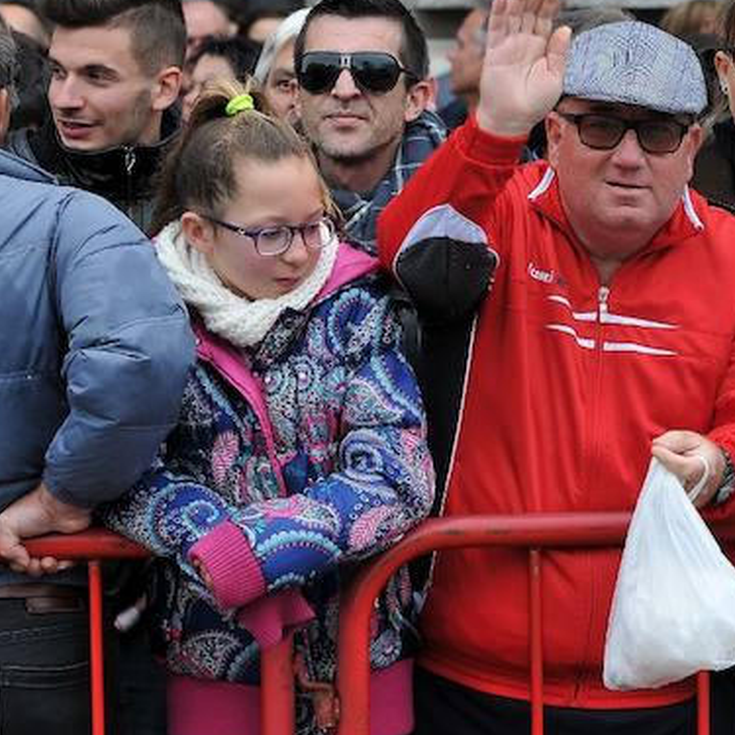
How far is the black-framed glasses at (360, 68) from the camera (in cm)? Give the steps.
Edge pixels: (295, 73), (407, 73)
True size ≈ 20.1 cm
Size in the image = 407 − 295 = 112 px
Focal length ≈ 5030 px
Distance = focal length × true size ÷ size in the image = 5030 × 20.1 ÷ 112 = 902.7 cm
